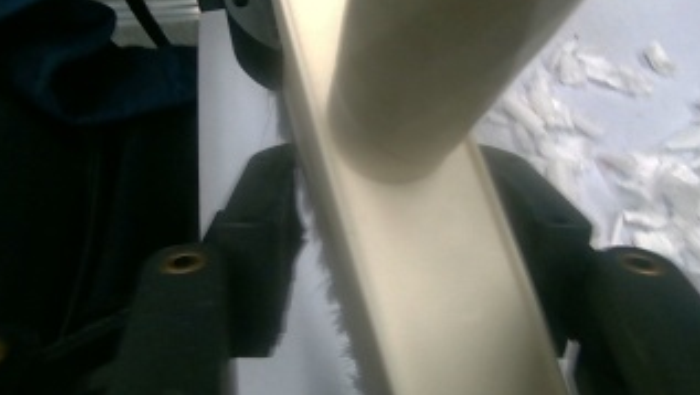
<question>Distance, the surface at (573,217) to the surface at (34,9)? Use millimetres. A rough figure will do.</question>
<answer>286 mm.</answer>
<question>Distance, the surface at (338,369) to the surface at (665,5)? Use millimetres. A rough figure will do.</question>
<answer>304 mm.</answer>
<question>Distance, the surface at (447,217) to the surface at (550,312)? Use millimetres. A rough figure will do.</question>
<answer>23 mm.</answer>
<question>Tell which is farther away: the surface at (34,9) or the surface at (573,217).</question>
<answer>The surface at (34,9).</answer>
<question>How far back from the lens is the surface at (447,217)? Use millimetres. A rough figure will do.</question>
<answer>85 mm.</answer>
<question>Depth to the surface at (698,179), please. Use millimetres. A rough figure will do.</question>
<answer>231 mm.</answer>
<question>Is the surface at (665,5) further back in the scene than the surface at (338,369)? Reply YES or NO.</question>
<answer>YES.</answer>
